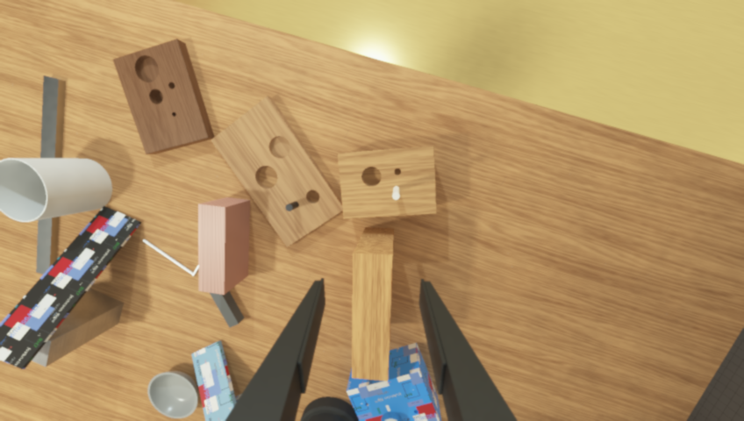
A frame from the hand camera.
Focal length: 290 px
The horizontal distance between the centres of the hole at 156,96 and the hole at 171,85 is 2.5 centimeters.
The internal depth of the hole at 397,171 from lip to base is 0.7 centimeters.
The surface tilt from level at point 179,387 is 0°.
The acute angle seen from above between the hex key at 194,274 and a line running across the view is 35°.
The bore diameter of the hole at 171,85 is 0.8 centimeters.
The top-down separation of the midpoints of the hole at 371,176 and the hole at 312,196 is 8.2 centimeters.
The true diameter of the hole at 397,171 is 0.8 centimeters.
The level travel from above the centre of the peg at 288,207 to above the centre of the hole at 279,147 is 7.3 centimeters.
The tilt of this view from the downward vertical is 11°.
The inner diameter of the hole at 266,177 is 2.9 centimeters.
